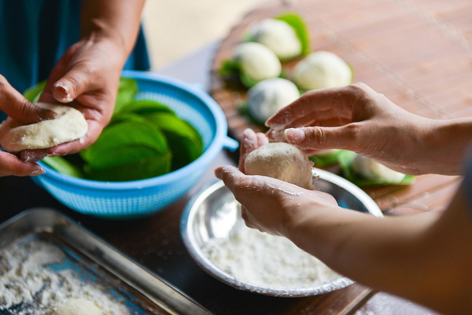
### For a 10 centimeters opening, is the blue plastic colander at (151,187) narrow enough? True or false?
False

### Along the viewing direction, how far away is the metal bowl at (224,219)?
About 80.6 centimeters

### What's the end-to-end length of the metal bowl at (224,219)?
About 23.0 centimeters

